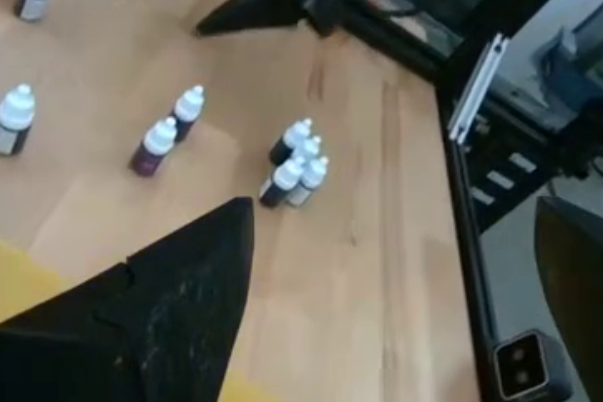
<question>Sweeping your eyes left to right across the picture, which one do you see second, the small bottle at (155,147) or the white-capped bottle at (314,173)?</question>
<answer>The white-capped bottle.</answer>
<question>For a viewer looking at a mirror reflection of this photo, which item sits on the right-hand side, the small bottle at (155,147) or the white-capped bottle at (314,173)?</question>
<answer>The small bottle.</answer>
